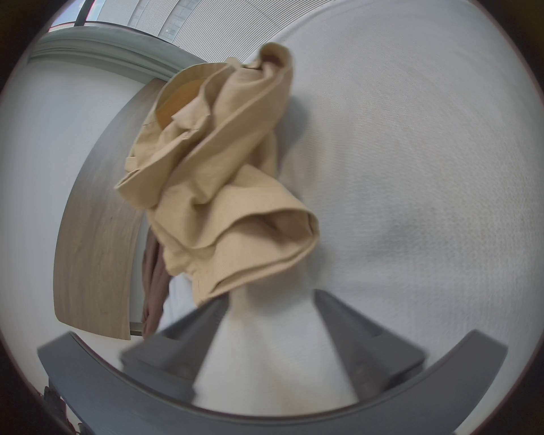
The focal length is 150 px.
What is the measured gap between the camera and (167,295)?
0.16 meters

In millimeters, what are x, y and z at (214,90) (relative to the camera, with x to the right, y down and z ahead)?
(-45, -101, 89)

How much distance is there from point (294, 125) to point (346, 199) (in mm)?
80

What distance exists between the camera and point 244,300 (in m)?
0.10

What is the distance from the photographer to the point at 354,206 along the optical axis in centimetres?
6.5

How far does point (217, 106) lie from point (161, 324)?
0.863 ft

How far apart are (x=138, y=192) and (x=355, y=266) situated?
12.6 cm

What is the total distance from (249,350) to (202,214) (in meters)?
0.10

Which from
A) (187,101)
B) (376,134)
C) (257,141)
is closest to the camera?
(376,134)

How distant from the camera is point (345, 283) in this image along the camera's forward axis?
0.06m

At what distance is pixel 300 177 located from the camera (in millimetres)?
92

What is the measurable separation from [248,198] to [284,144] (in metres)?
0.06

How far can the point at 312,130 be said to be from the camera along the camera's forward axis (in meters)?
0.09

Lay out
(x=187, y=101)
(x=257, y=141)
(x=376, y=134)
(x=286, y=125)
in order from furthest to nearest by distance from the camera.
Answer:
(x=187, y=101)
(x=286, y=125)
(x=257, y=141)
(x=376, y=134)

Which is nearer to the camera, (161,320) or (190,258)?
(190,258)

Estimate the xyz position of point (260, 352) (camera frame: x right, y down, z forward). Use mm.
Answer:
(-7, 90, 77)

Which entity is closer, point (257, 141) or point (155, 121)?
point (257, 141)

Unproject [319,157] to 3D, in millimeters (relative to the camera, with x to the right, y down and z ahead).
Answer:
(30, -37, 85)

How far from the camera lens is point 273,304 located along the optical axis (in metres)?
0.08

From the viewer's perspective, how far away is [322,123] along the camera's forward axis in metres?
0.09

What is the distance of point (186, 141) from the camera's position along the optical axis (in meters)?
0.08
